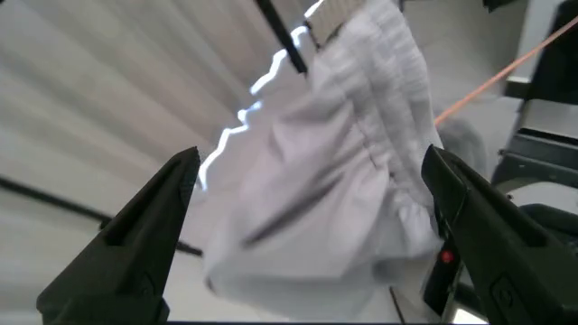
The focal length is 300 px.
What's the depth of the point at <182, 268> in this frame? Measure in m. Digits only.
1.427
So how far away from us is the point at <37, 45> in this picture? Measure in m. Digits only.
0.962
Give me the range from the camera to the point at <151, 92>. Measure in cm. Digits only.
129.2
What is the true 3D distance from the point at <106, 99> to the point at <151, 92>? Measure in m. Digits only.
0.186
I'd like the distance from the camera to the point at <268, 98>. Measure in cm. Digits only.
171.8
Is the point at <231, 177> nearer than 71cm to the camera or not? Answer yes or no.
no
